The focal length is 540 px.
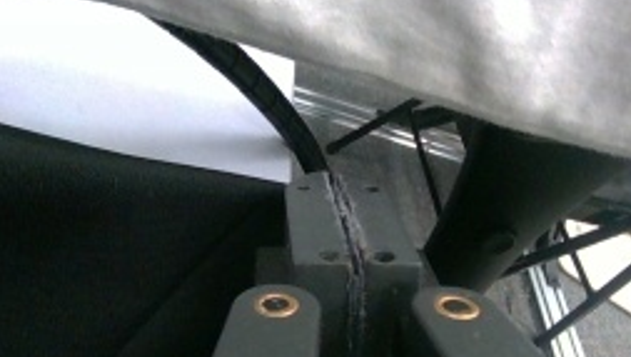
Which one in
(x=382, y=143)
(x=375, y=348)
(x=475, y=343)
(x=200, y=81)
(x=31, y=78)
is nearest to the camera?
(x=475, y=343)

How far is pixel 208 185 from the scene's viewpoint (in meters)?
0.166

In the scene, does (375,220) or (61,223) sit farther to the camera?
(61,223)

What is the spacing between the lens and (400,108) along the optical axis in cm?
128.2

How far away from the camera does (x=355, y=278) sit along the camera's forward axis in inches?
3.31

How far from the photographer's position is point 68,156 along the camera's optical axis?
0.522 ft

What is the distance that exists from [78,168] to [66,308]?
1.65 inches

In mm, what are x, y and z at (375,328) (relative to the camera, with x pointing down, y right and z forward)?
(24, 9, 86)

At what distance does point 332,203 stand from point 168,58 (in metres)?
0.137

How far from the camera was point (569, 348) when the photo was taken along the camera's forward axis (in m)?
1.137

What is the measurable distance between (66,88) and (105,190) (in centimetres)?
5.4

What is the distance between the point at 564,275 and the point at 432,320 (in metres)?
1.306

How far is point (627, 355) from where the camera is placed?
119.6 centimetres

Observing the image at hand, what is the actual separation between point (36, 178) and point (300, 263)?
0.357 ft

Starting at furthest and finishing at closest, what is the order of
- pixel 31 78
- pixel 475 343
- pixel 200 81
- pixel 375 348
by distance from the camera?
1. pixel 200 81
2. pixel 31 78
3. pixel 375 348
4. pixel 475 343

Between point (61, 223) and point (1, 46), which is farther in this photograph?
point (1, 46)

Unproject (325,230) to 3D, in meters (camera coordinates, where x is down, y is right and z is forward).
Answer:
(0.009, 0.002, 0.095)

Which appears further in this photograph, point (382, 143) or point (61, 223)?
point (382, 143)

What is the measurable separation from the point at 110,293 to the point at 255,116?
93mm

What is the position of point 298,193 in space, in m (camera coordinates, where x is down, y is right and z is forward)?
(0.003, -0.004, 0.121)

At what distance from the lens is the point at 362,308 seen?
8.5cm

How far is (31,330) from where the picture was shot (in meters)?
0.151

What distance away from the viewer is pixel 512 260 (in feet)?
1.281
